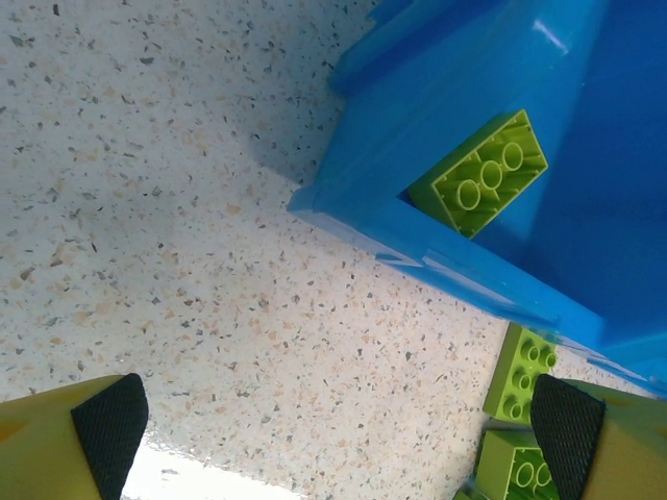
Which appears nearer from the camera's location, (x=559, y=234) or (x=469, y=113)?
(x=469, y=113)

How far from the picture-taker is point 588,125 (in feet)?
0.716

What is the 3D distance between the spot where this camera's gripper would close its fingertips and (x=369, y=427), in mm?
112

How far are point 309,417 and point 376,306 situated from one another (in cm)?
5.7

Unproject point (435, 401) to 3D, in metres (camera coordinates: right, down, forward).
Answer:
(0.052, 0.078, 0.208)

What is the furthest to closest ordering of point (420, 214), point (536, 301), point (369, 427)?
1. point (369, 427)
2. point (536, 301)
3. point (420, 214)

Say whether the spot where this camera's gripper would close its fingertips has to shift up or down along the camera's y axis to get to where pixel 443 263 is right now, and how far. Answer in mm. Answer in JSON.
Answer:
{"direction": "up", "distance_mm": 30}

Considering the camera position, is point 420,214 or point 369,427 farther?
point 369,427

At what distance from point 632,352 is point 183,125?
7.97 inches

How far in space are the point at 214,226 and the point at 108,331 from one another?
2.05 inches

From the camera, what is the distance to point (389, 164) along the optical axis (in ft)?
0.325

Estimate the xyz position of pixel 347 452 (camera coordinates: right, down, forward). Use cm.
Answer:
(0.7, 9.4, 18.7)

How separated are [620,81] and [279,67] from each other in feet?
0.595

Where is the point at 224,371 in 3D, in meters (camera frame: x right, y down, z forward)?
(-0.043, 0.048, 0.160)

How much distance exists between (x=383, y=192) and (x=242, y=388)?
104mm

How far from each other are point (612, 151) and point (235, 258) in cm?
19.0

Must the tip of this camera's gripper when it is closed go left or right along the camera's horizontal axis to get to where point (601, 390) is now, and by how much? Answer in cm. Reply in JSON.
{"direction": "right", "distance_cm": 5.4}

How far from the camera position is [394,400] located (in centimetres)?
19.7

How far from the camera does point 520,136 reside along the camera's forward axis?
0.187 m

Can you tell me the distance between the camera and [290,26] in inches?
6.39

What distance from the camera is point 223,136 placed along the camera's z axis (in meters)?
0.154

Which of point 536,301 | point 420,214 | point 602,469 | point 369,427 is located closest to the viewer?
point 602,469

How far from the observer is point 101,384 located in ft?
0.272

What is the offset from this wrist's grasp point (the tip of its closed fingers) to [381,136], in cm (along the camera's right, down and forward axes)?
(1.1, -6.2, 0.7)

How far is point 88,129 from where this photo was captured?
134 millimetres

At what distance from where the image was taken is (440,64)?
108 millimetres
